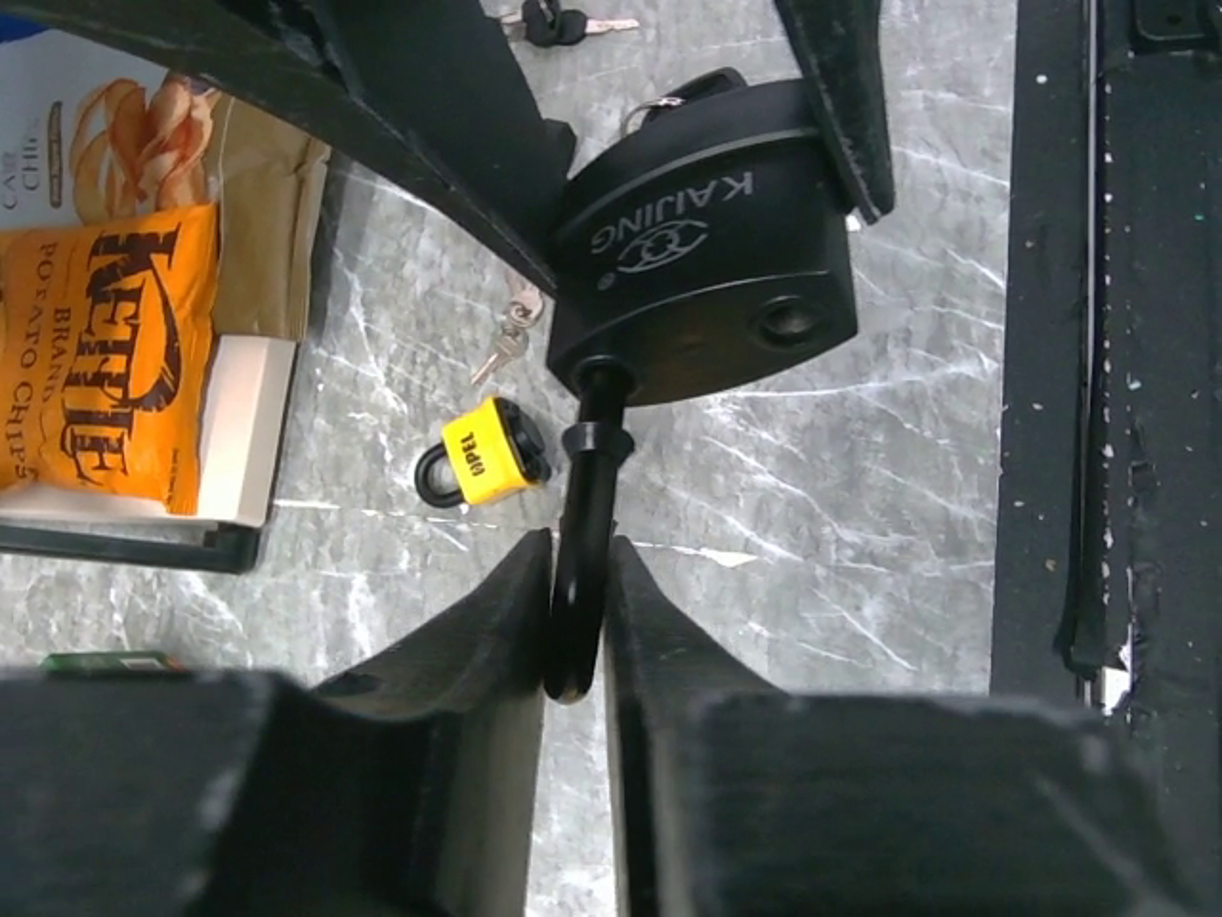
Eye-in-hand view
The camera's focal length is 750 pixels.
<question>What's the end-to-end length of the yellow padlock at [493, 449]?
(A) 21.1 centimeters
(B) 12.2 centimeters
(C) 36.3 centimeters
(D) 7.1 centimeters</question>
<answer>(D)</answer>
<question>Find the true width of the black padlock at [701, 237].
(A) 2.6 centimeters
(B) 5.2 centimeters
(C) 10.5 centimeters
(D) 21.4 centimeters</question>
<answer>(B)</answer>
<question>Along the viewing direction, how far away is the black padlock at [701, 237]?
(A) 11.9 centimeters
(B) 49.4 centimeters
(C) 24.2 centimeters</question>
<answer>(A)</answer>
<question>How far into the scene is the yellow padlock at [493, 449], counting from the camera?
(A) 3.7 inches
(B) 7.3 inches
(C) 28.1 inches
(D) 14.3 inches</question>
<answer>(D)</answer>
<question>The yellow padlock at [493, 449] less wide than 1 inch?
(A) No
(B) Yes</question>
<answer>(A)</answer>
